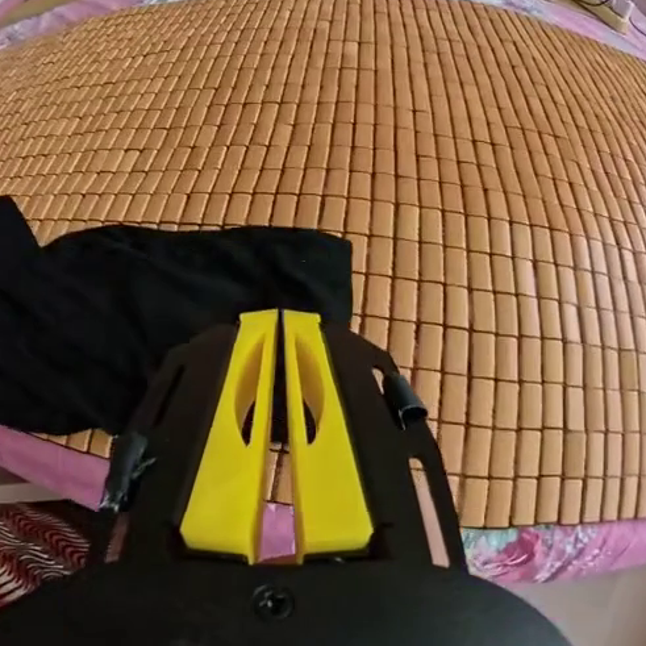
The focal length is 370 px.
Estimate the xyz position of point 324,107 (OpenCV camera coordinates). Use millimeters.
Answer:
(8, -279, 435)

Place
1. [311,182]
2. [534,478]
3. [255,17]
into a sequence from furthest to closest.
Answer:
1. [255,17]
2. [311,182]
3. [534,478]

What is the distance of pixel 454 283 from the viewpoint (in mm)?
348

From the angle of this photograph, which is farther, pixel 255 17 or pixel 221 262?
pixel 255 17

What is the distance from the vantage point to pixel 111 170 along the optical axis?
1.338 ft

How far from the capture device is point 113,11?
1.951 feet

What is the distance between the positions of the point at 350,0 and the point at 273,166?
0.48 meters

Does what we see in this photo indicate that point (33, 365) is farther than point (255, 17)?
No

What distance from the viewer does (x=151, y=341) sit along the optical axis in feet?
1.04

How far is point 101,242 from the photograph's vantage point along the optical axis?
0.35 meters

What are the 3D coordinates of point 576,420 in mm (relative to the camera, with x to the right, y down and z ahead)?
(244, 92, 305)

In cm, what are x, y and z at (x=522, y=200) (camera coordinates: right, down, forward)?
(23.2, -13.6, 38.1)

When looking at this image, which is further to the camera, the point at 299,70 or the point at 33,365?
the point at 299,70

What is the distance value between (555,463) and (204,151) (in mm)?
509

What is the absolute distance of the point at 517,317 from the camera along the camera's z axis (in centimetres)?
33.8

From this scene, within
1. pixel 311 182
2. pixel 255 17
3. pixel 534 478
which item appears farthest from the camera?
pixel 255 17

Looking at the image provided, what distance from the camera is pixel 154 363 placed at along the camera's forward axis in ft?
1.01

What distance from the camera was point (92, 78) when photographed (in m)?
0.49

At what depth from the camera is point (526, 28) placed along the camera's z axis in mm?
532

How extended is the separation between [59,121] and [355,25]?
523 mm

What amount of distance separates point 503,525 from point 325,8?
80.6 centimetres

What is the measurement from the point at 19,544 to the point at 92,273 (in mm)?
384

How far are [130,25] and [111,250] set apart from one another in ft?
2.00
